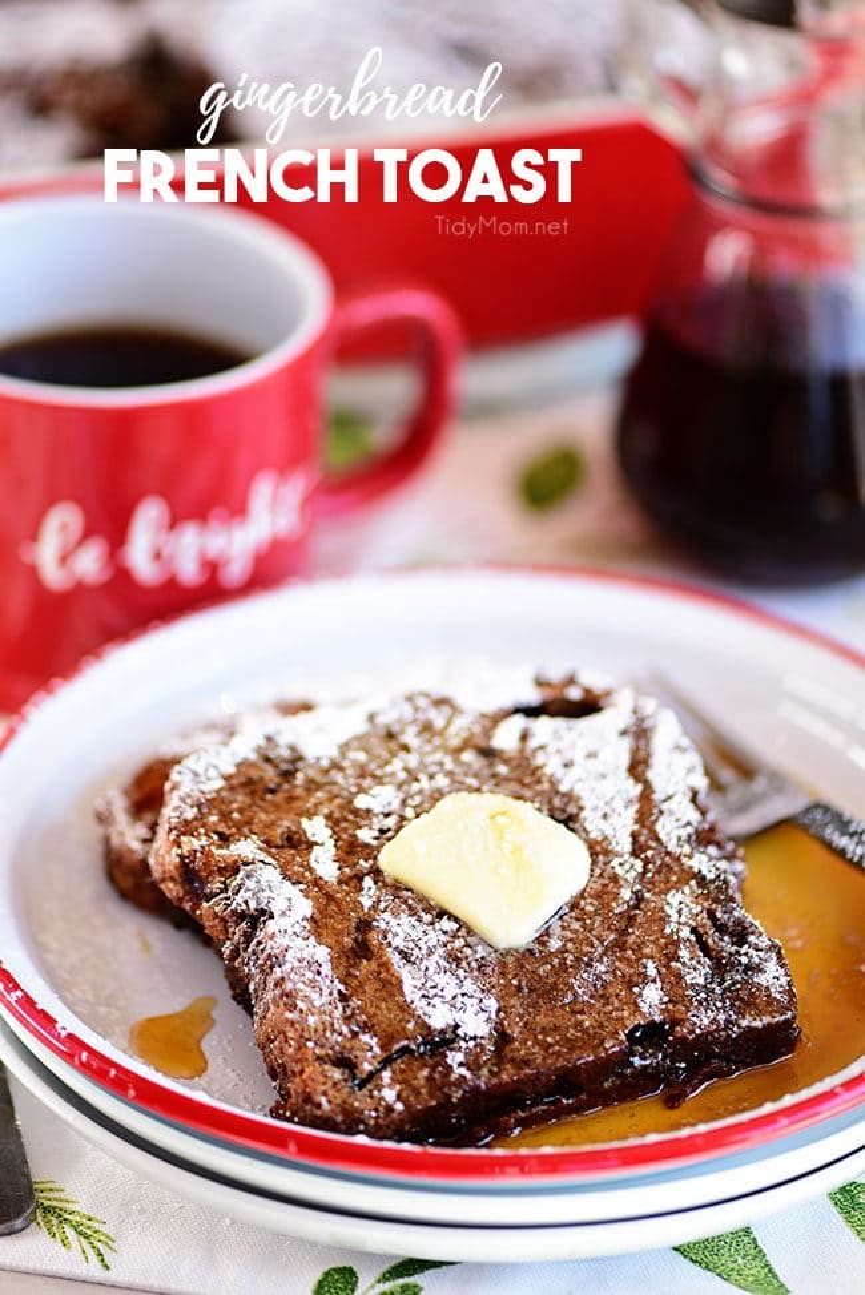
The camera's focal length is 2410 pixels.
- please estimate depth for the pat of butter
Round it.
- 0.43 metres.
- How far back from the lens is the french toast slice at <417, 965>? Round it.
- 0.42 metres.
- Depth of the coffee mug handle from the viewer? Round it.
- 0.59 metres.
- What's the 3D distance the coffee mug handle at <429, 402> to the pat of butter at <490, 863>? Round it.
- 0.19 metres.
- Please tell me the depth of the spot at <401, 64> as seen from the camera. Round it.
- 0.62 metres.
